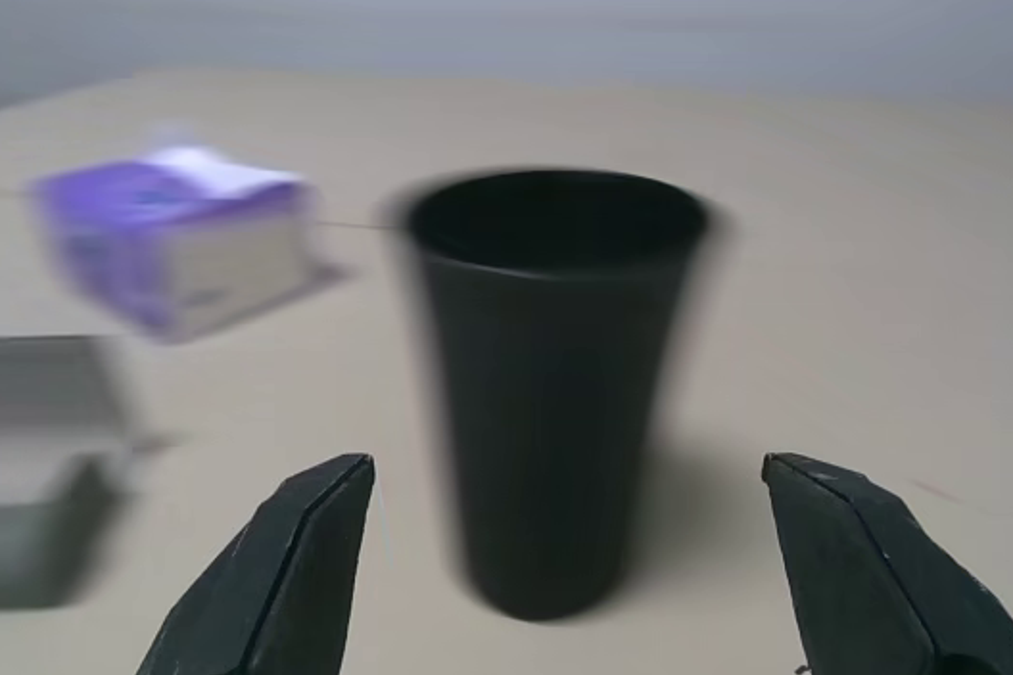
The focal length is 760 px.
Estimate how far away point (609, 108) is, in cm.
83.8
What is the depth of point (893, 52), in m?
0.900
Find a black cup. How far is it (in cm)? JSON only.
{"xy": [584, 330], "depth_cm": 16.7}
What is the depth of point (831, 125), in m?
0.758
